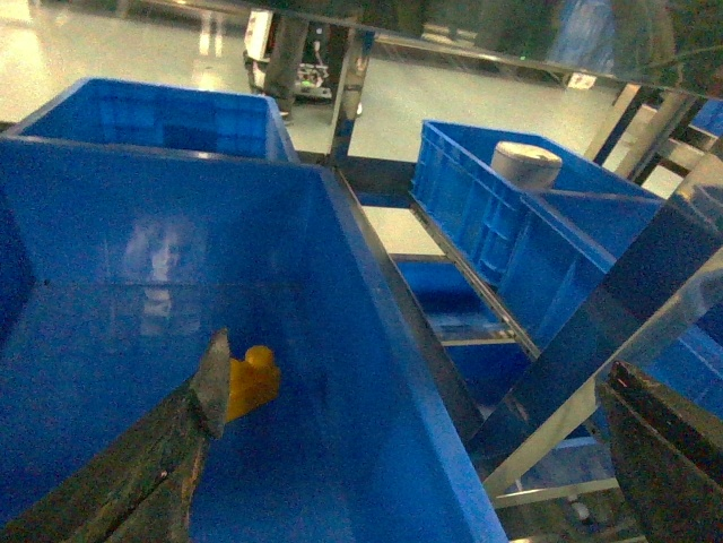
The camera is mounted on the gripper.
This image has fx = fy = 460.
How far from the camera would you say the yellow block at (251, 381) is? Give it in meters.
Its depth is about 0.422 m.
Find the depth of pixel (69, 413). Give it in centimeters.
40.7 cm or so.
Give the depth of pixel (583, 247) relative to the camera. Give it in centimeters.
I'd say 52.0 cm.
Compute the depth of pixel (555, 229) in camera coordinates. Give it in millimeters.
It's about 561 mm away.
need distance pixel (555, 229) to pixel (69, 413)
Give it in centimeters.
Straight line: 55.1 cm.
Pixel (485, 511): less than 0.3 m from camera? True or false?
True.
